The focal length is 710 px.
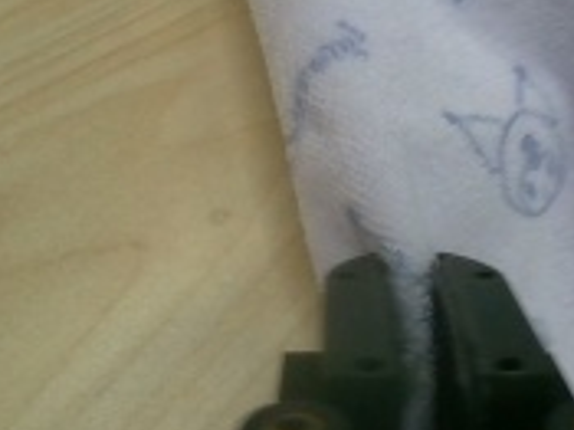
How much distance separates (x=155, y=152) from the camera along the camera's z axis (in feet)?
0.439

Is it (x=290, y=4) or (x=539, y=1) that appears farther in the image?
(x=539, y=1)

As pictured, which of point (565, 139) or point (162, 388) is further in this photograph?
point (565, 139)

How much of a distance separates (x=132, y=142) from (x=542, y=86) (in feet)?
0.275

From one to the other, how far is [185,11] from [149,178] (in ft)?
0.143

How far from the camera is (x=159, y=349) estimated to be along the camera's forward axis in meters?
0.114

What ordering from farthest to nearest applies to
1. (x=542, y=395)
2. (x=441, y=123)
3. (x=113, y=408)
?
1. (x=441, y=123)
2. (x=113, y=408)
3. (x=542, y=395)

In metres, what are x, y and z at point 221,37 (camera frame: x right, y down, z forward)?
(-0.013, -0.037, 0.153)

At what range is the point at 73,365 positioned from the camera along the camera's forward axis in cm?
10.9

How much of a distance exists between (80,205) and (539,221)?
0.270ft

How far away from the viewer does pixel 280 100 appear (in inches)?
5.23

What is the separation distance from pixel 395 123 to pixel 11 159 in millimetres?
66

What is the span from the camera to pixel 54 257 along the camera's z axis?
4.66 inches

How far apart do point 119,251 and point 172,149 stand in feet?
0.078

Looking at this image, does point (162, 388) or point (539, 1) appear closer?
point (162, 388)

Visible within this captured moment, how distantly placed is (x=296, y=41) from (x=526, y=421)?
0.079 meters

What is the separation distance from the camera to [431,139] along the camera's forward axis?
124mm

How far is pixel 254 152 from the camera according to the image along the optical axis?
0.136 meters

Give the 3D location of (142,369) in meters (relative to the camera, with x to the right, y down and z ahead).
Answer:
(-0.022, 0.024, 0.111)

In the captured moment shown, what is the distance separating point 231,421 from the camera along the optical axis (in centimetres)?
10.9

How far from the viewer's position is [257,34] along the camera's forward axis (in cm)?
14.6

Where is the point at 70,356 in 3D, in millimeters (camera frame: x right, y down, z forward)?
(-33, 22, 110)

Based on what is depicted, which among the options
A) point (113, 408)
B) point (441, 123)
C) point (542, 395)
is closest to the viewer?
point (542, 395)
